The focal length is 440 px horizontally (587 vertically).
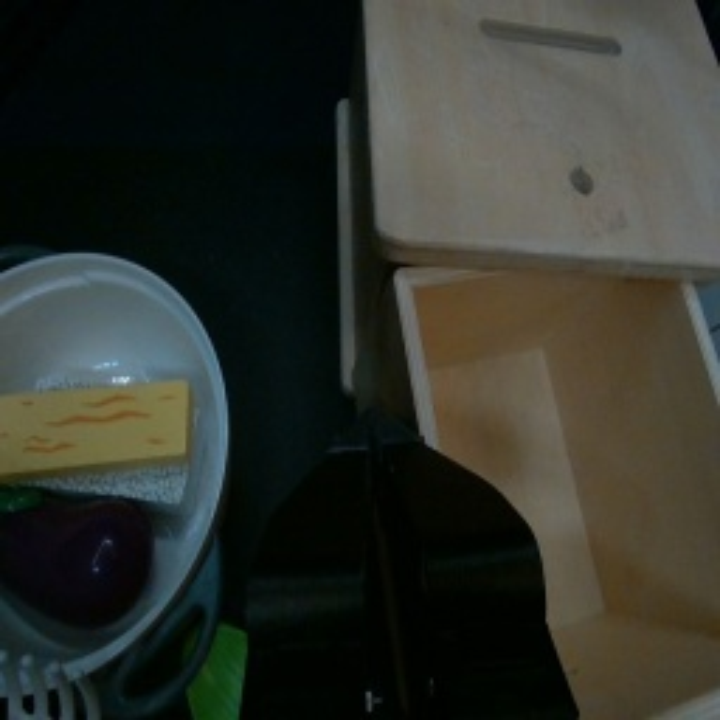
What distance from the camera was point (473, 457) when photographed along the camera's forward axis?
0.220 metres

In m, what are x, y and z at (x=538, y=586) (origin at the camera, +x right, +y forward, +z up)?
(0.029, 0.072, -0.027)

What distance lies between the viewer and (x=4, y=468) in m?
0.164

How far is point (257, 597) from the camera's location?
0.231 feet

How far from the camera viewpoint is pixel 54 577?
0.156 meters

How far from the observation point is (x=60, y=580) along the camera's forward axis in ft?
0.512

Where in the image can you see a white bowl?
[108,316]

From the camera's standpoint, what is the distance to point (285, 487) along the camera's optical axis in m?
0.205

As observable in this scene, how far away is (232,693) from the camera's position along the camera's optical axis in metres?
0.169

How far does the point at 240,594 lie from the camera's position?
0.621 ft
